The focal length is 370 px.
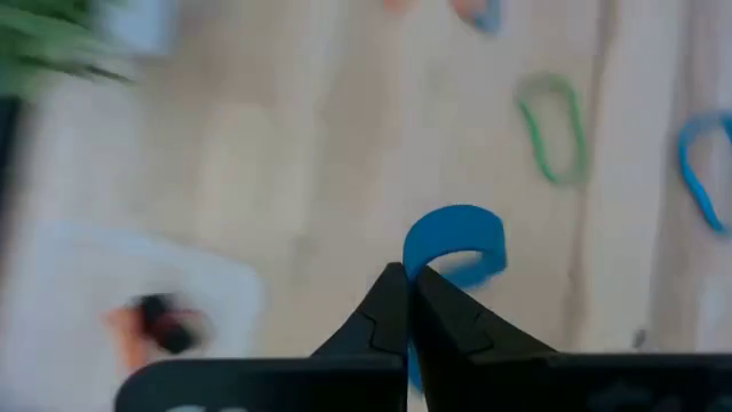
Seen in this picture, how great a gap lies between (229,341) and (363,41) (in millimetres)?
262

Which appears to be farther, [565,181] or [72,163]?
[72,163]

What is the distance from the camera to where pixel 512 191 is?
259mm

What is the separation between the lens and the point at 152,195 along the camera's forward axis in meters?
0.323

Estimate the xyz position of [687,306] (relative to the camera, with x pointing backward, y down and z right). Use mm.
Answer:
(-230, 60, 200)

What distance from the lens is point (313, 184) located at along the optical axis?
0.957 ft

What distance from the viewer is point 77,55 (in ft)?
0.772

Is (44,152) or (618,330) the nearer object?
(618,330)

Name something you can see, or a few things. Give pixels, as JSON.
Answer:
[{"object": "blue rubber band", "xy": [459, 243]}]

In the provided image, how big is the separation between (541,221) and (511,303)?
6.0 cm

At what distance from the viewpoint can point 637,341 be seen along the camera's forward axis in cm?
23.4

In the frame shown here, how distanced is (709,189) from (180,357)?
0.402 meters

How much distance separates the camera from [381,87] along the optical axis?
0.288 m

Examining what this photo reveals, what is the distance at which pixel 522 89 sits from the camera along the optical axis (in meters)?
0.265

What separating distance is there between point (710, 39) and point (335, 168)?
26.7 cm

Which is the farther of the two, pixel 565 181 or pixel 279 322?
pixel 279 322

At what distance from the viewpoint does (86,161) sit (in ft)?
1.122

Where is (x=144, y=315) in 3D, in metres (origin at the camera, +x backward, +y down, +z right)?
(-0.312, 0.090, -0.191)
